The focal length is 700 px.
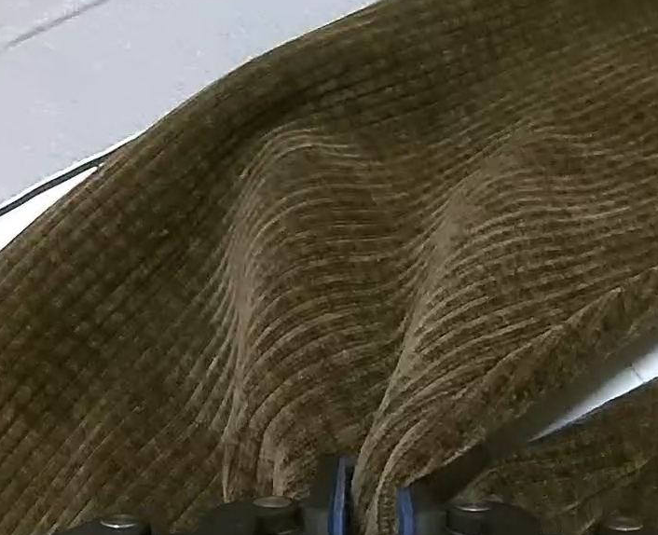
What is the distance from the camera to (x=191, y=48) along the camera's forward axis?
1.145 feet

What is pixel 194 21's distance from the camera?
36.1 cm

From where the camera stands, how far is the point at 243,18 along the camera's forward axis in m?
0.358

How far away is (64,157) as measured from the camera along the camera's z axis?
1.047 feet
